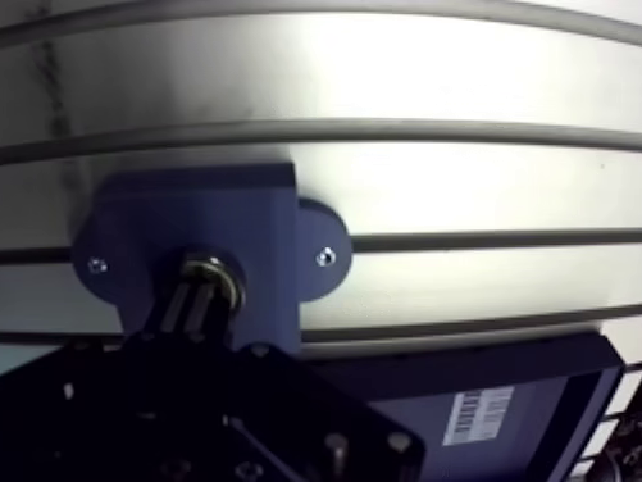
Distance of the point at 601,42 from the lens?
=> 17.0 cm.
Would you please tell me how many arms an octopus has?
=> An octopus has eight arms.
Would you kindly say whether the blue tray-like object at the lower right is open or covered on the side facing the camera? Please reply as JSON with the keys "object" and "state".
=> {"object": "blue tray-like object", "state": "open"}
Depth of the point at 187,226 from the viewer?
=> 17.1 cm.
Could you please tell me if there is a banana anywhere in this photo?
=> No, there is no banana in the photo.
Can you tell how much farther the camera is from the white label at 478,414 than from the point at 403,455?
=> 17.0 cm.
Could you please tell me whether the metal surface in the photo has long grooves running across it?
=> Yes, several long grooves run across the metal surface.
